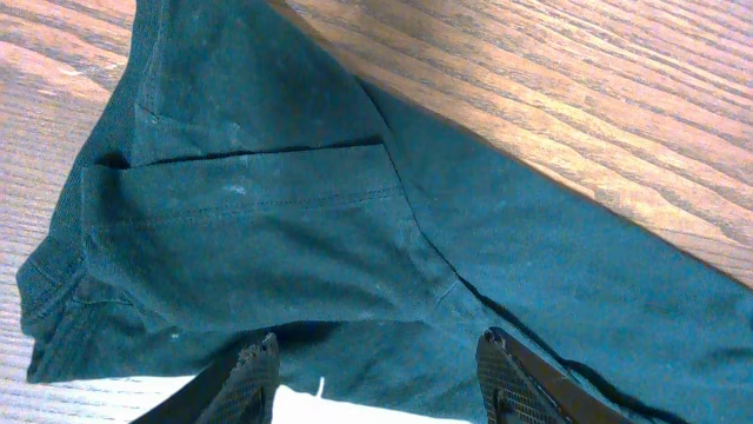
From the jaws, how far left or right is the garment @ (280, 206)? -> It's 46 mm to the left.
Measured only along the gripper's pointing direction, how far away from the fingertips is the garment @ (280, 206)? -> I'd say 93 mm.
